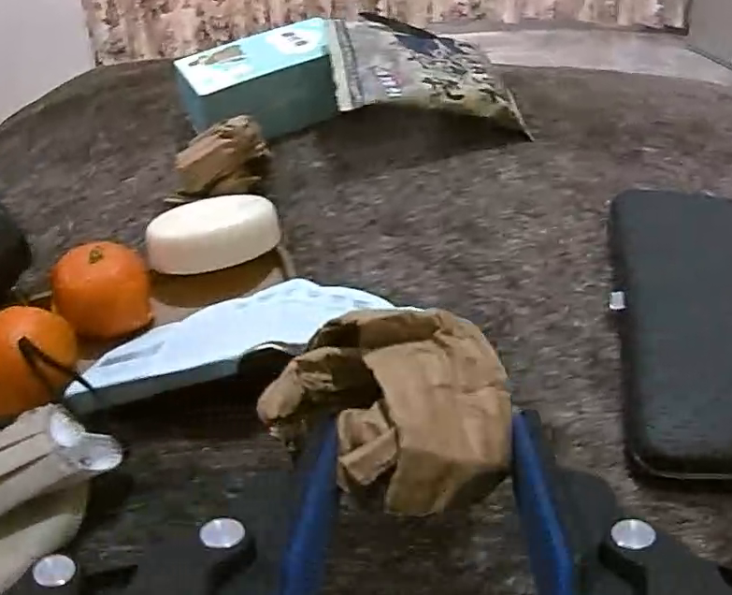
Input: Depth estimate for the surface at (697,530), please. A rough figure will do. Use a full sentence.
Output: The camera sees the surface at (697,530) at a depth of 14 cm.
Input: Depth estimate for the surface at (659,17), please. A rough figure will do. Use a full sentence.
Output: The camera sees the surface at (659,17) at a depth of 234 cm.
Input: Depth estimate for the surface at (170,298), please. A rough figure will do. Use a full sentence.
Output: The camera sees the surface at (170,298) at a depth of 24 cm.
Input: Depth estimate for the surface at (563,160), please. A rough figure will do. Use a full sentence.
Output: The camera sees the surface at (563,160) at a depth of 30 cm.
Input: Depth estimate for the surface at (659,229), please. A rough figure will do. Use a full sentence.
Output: The camera sees the surface at (659,229) at a depth of 22 cm.
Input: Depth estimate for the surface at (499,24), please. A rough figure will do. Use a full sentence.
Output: The camera sees the surface at (499,24) at a depth of 236 cm.
